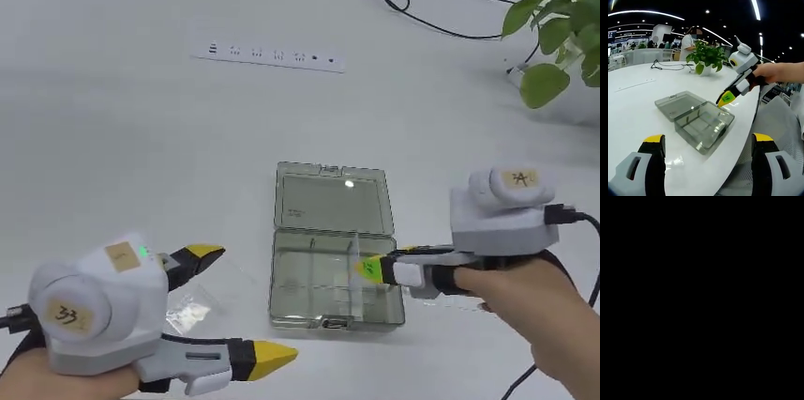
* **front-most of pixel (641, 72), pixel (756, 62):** Pixel (756, 62).
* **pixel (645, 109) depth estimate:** 25.4 cm.
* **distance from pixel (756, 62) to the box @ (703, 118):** 24.9 cm.
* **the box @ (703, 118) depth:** 29.6 cm.
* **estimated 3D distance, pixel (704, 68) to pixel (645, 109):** 56.7 cm.
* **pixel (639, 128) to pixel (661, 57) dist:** 117.8 cm.
